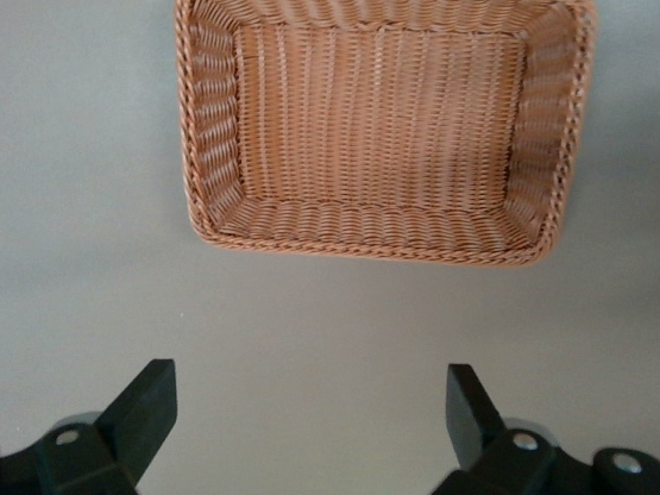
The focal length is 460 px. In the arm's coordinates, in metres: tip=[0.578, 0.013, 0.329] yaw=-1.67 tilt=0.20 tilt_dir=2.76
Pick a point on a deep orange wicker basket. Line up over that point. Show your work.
Deep orange wicker basket: at (213, 102)
Spot straight below the gripper: (348, 188)
Offset right in the picture ≈ -0.123 m
Offset up in the picture ≈ 0.089 m
Picture right, in the arm's axes = (cos(yaw), sin(yaw)) = (cos(-1.67), sin(-1.67)) = (-0.099, -0.995)
Picture up, in the arm's axes = (-sin(yaw), cos(yaw)) = (0.995, -0.099)
Move = offset right × picture right + offset up × picture up = -0.123 × (-0.099, -0.995) + 0.089 × (0.995, -0.099) = (0.101, 0.114) m
Goal = tip + move = (0.578, 0.013) + (0.101, 0.114) = (0.679, 0.127) m
Distance to move = √(0.101² + 0.114²) = 0.152 m
Lined up before moving (within 0.02 m)? 0.152 ≥ 0.02, so no
